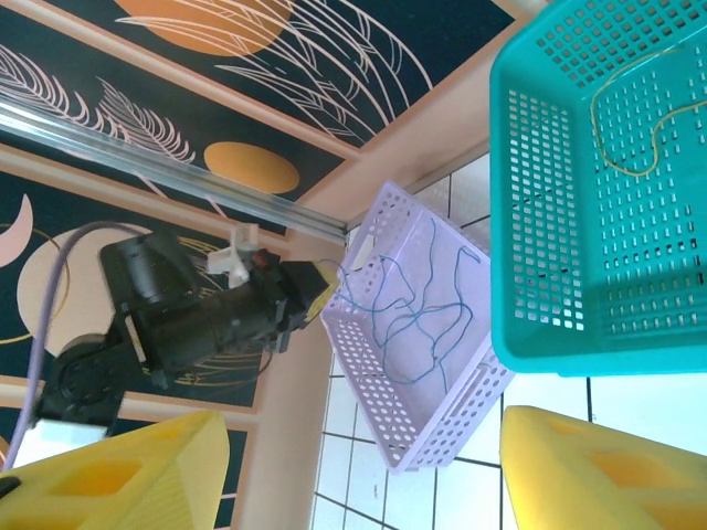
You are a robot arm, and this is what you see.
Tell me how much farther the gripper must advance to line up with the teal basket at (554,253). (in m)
approx. 0.311 m
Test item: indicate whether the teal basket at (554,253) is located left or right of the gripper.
right
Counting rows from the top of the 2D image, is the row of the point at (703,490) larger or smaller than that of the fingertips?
larger
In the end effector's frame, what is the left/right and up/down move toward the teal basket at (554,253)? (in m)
right 0.189 m / down 0.099 m
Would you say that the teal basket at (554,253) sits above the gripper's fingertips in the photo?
yes
